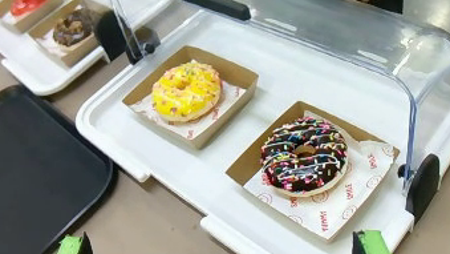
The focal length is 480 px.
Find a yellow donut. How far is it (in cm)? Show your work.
Position in the image: (186, 92)
Edge pixels: (154, 105), (219, 80)
Span in pixels = sqrt((219 - 154)^2 + (105 - 80)^2) = 70 px
Actual span ≈ 9.1 cm
Distance from the camera = focal length * actual span / span in pixels = 480 * 9.1 / 70 = 62.4 cm
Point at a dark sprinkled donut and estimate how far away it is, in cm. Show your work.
Position in the image: (303, 156)
Edge pixels: (263, 173), (344, 139)
Span in pixels = sqrt((344 - 263)^2 + (173 - 139)^2) = 88 px
Actual span ≈ 9.3 cm
Distance from the camera = focal length * actual span / span in pixels = 480 * 9.3 / 88 = 50.7 cm
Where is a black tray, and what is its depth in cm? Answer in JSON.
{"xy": [15, 178], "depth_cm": 61.4}
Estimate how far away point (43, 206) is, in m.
0.568
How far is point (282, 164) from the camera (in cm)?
50.1
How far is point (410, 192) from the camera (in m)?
0.427
